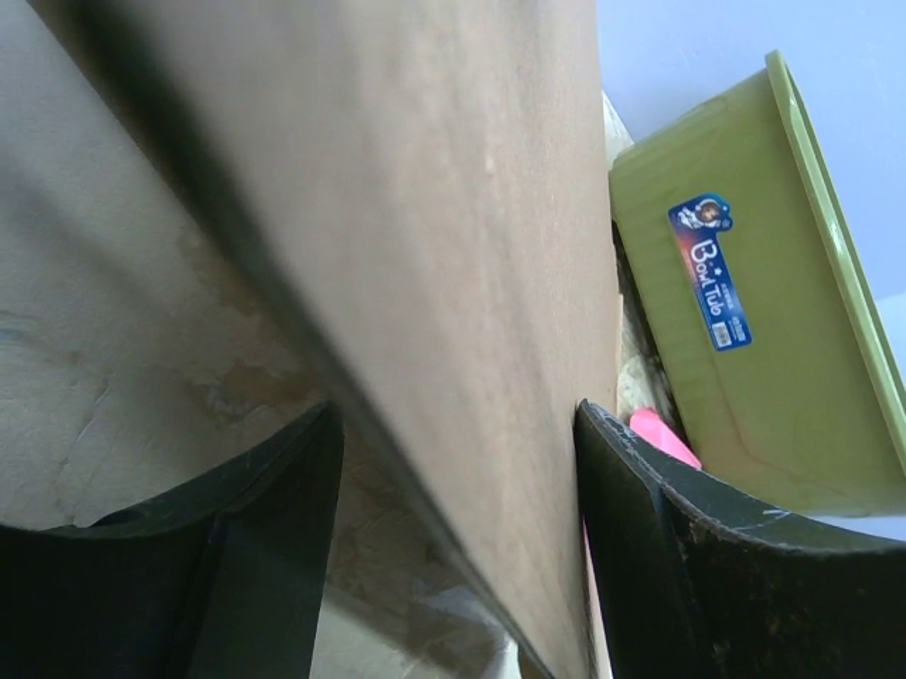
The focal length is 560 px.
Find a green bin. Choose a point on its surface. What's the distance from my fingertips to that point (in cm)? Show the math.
Where the fingertips would meet: pixel (458, 415), depth ≈ 14.9 cm
Green bin: pixel (762, 314), depth ≈ 41.0 cm
Forward = object depth - fingertip depth = 41.0 - 14.9 = 26.1 cm
Right of the fingertips ≈ 22.3 cm
Down from the fingertips ≈ -4.3 cm
Straight-line distance = √(forward² + right² + down²) = √(26.1² + 22.3² + (-4.3)²) = 34.6 cm
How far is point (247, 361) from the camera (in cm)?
20.3
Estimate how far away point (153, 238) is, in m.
0.188
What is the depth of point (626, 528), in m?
0.102
